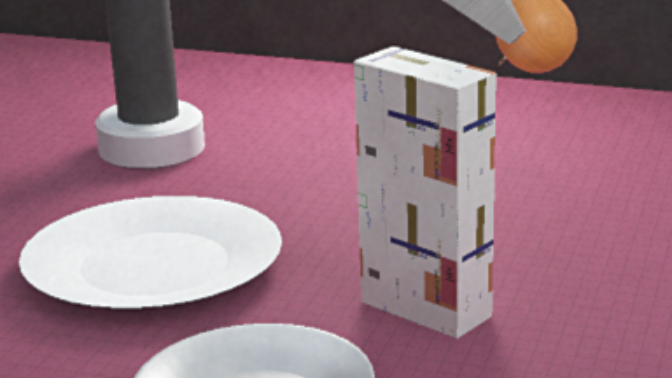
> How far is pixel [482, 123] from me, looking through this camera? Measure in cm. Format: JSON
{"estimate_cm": 87.1}
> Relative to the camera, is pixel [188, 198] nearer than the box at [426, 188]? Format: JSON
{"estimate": false}
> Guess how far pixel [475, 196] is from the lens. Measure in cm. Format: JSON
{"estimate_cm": 88.6}
